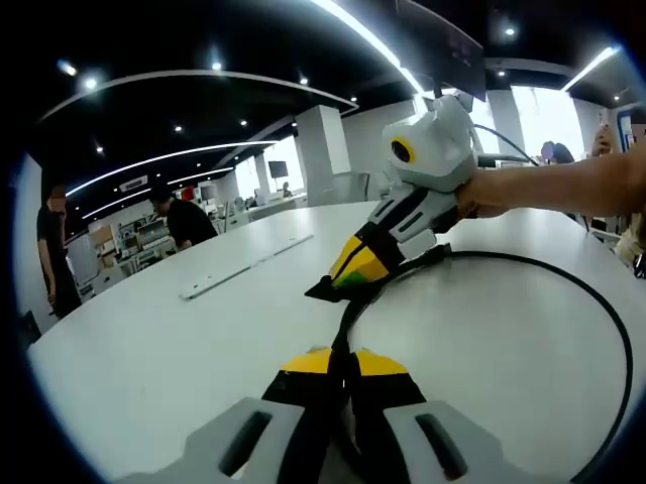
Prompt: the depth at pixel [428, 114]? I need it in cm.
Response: It's 14.4 cm away.

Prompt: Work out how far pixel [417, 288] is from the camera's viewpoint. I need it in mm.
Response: About 187 mm from the camera.

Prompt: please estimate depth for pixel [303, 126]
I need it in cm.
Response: I'd estimate 410.3 cm.

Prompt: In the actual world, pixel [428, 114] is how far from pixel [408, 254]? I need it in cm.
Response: Looks like 12.5 cm.

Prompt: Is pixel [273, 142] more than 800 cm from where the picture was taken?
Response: no

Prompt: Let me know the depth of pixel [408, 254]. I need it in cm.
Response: 17.3 cm.

